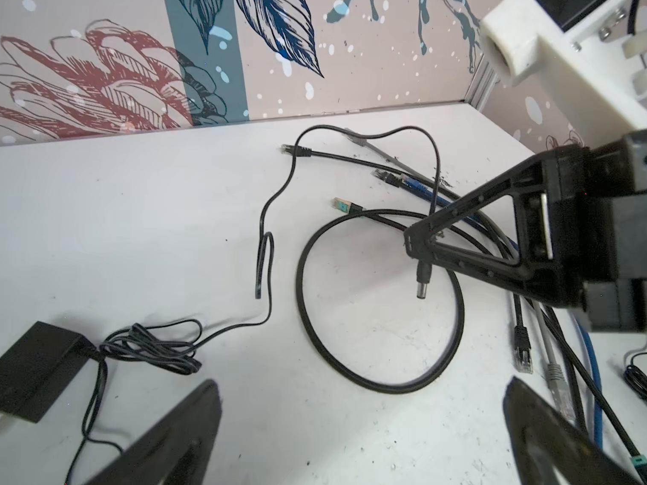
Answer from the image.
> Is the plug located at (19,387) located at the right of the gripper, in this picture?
No.
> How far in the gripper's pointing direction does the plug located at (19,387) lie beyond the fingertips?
Roughly 5.8cm.
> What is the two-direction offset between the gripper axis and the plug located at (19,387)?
Left by 20.9cm, down by 7.4cm.
